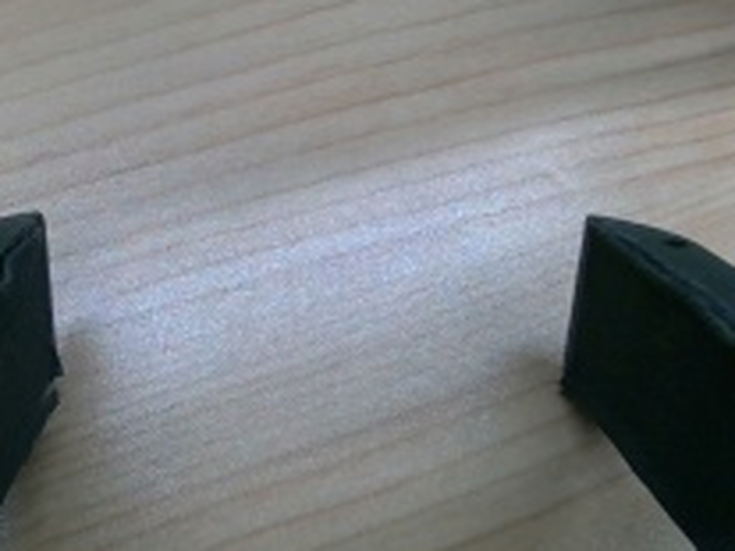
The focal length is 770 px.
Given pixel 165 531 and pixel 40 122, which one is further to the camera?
pixel 40 122

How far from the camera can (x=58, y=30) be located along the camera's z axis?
125 millimetres

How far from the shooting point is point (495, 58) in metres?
0.136

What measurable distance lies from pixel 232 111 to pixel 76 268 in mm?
36

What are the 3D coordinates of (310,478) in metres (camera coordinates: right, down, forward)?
(-0.008, 0.026, 0.101)

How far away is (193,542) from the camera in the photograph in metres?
0.095

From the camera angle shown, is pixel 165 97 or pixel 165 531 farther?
pixel 165 97

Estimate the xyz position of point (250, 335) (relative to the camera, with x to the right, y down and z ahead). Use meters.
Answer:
(-0.017, 0.008, 0.107)

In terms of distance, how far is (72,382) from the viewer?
0.101m

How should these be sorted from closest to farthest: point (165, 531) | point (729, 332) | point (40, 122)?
point (729, 332), point (165, 531), point (40, 122)

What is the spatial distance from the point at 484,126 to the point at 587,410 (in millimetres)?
48

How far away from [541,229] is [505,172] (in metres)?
0.011

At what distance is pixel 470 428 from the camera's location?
107mm

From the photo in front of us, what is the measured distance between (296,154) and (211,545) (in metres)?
0.059

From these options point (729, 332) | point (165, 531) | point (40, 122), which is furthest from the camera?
point (40, 122)

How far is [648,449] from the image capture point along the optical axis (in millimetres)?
85

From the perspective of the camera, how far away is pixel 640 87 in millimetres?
137

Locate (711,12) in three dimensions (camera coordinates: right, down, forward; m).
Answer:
(0.061, -0.048, 0.147)

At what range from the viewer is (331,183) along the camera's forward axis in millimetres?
120

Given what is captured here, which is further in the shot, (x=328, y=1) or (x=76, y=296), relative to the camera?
(x=328, y=1)

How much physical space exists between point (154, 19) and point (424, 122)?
5.0cm

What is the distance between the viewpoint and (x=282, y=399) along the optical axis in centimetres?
10.4

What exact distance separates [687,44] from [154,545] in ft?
0.394
